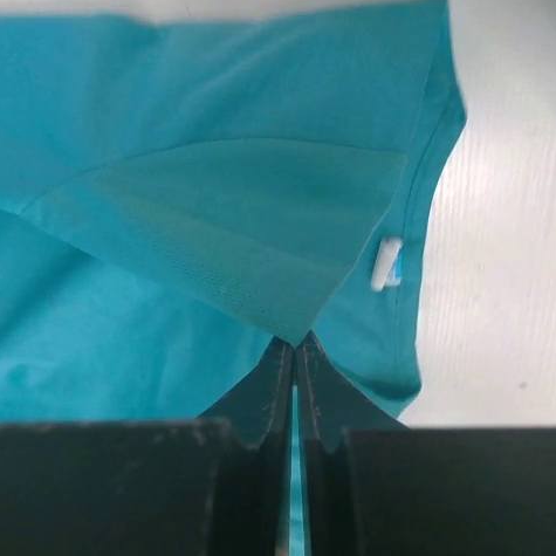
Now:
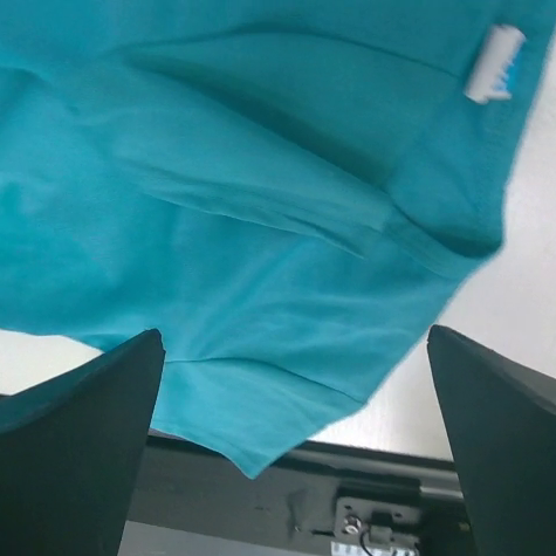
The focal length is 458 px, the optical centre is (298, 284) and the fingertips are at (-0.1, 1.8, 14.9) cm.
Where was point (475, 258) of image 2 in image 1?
[401, 400]
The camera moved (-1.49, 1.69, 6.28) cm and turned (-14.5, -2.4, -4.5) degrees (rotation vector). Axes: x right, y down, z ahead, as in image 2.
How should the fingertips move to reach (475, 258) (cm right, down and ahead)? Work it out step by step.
Match in image 1: (401, 400)
Lens distortion: small
With the camera's turn undone = (401, 400) rotated by (14.5, 2.4, 4.5) degrees = (413, 291)
Shift in x = 413 − 475 = -62 px
Pixels from centre = 413 − 298 = 115 px
Depth = (focal length × move right − pixels from centre × move ahead) / shift = (458 × (-1.49) − 115 × 6.28) / (-62) = (-682.42 − 722.2) / (-62) = -1404.62 / (-62) = 22.7 cm
Right of the camera = (x − centre x) × depth / focal length = (475 − 298) × 22.7 / 458 = 8.8 cm
Down from the camera = (y − centre y) × depth / focal length = (258 − 284) × 22.7 / 458 = -1.3 cm
From the fingertips = (right, down, depth) − fingertips = (8.8, -1.3, 22.7) − (-0.1, 1.8, 14.9) = (8.9, -3.1, 7.8) cm
Between the fingers? no
